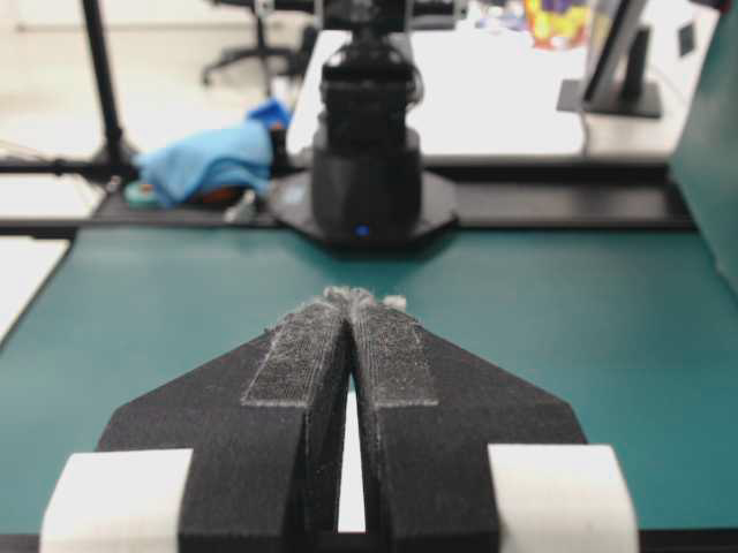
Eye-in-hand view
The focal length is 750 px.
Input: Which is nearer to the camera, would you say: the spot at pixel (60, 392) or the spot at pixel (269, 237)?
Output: The spot at pixel (60, 392).
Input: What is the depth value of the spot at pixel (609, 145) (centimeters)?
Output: 120.7 cm.
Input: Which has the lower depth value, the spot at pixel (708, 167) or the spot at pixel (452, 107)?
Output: The spot at pixel (708, 167).
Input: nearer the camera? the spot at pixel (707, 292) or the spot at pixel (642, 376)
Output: The spot at pixel (642, 376).
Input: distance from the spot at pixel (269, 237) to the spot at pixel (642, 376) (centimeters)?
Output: 40.8 cm.
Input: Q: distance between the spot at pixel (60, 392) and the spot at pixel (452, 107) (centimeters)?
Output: 90.3 cm.
